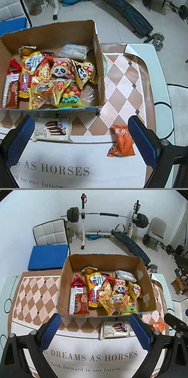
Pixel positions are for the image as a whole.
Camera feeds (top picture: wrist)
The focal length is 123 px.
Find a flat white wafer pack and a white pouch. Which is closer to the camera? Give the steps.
Flat white wafer pack: at (51, 129), depth ~ 32.4 cm
White pouch: at (75, 51), depth ~ 37.9 cm
Depths: 32.4 < 37.9
Closer: flat white wafer pack
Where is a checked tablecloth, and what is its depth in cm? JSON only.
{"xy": [123, 86], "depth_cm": 38.5}
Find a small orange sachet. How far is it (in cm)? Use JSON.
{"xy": [122, 140], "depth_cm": 28.7}
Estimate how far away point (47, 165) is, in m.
0.30
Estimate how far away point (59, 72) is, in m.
0.36
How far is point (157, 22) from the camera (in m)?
1.56
